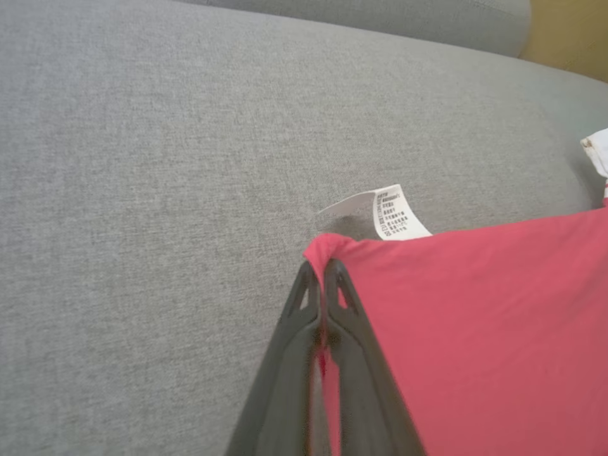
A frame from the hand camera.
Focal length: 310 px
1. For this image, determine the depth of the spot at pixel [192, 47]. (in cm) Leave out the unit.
19.5
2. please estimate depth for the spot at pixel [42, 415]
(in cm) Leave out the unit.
10.7
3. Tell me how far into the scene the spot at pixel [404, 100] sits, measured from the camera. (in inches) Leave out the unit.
8.9
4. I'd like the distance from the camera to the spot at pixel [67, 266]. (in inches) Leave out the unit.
5.0
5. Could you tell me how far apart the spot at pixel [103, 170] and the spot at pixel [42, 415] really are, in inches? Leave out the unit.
4.0
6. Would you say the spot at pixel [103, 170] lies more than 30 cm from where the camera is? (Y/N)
N.
